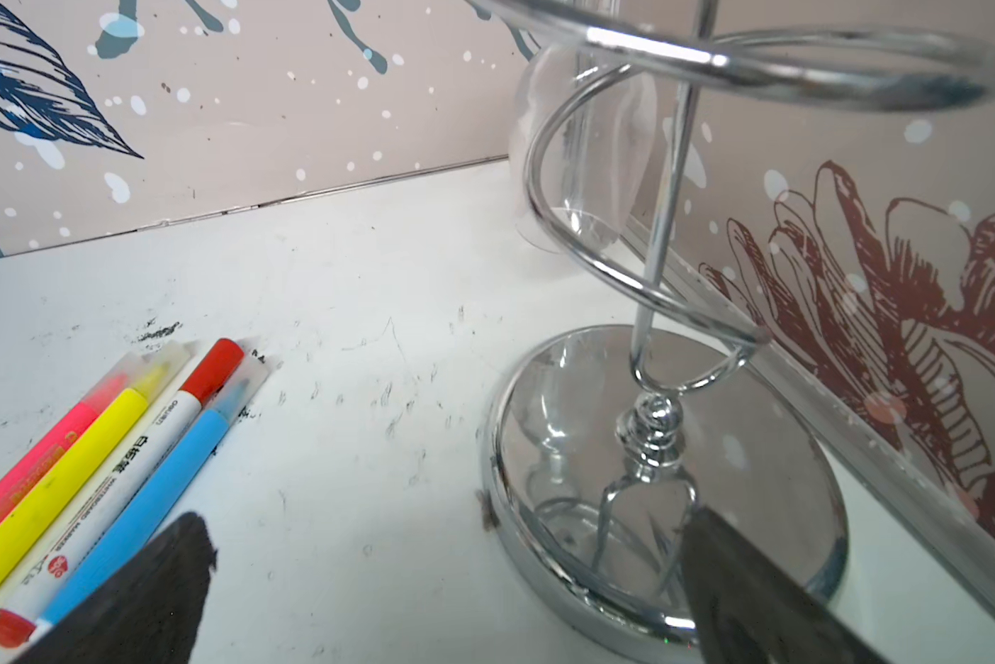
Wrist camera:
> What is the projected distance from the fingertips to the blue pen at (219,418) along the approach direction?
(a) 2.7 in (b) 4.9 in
(b)
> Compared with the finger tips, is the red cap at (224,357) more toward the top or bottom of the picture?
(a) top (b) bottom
(a)
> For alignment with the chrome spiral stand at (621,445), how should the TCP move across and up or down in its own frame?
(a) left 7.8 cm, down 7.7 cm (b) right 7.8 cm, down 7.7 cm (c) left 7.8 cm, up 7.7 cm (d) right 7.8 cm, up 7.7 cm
(b)
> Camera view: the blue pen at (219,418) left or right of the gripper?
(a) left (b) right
(a)
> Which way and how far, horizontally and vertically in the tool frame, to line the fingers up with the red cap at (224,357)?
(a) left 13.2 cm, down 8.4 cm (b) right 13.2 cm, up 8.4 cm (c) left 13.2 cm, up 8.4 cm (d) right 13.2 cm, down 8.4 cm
(a)
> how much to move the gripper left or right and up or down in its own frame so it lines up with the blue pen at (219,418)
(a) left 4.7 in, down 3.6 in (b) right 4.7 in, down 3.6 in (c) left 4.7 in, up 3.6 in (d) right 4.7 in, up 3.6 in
(a)
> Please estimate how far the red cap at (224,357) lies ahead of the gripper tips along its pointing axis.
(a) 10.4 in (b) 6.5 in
(b)
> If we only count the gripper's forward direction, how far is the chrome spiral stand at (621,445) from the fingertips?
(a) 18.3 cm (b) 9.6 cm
(b)
